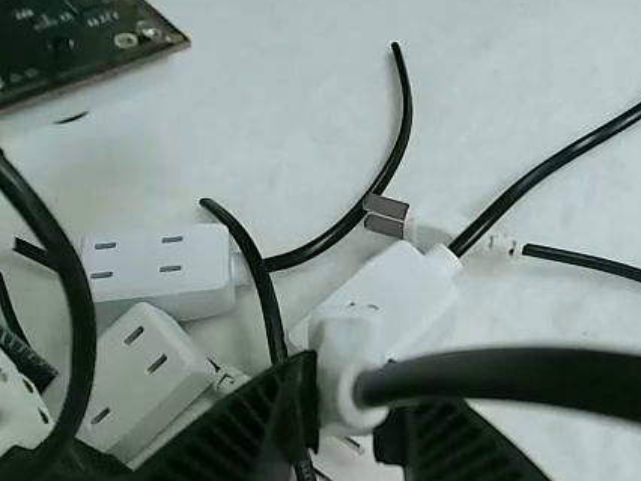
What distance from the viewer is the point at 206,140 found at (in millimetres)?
277

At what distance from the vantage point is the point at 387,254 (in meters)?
0.220

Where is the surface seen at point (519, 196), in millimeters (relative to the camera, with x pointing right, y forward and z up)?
(69, 233, 15)

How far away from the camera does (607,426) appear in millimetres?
194

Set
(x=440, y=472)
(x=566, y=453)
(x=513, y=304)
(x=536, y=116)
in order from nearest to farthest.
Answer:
1. (x=440, y=472)
2. (x=566, y=453)
3. (x=513, y=304)
4. (x=536, y=116)

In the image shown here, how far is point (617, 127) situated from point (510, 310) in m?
0.081

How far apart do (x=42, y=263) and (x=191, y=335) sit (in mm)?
68

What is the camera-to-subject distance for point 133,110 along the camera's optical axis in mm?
293

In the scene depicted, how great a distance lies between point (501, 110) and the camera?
25.7cm

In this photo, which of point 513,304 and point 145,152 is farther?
point 145,152

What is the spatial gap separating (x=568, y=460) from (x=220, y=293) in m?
0.115

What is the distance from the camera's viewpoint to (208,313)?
225 millimetres

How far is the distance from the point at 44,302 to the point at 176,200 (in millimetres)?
60

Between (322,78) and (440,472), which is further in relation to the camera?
(322,78)

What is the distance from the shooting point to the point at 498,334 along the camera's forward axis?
213 millimetres

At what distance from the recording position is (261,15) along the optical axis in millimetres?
308

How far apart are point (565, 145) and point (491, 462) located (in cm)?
17.5

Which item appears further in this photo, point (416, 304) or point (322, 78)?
point (322, 78)

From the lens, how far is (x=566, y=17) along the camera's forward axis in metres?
0.276

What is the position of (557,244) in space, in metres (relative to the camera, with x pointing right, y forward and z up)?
(0.079, 0.225, -0.001)

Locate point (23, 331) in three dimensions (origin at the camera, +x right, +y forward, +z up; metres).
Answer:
(-0.105, 0.247, -0.032)

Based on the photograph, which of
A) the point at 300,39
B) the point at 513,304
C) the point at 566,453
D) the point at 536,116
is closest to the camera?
the point at 566,453

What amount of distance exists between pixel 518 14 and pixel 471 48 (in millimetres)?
26
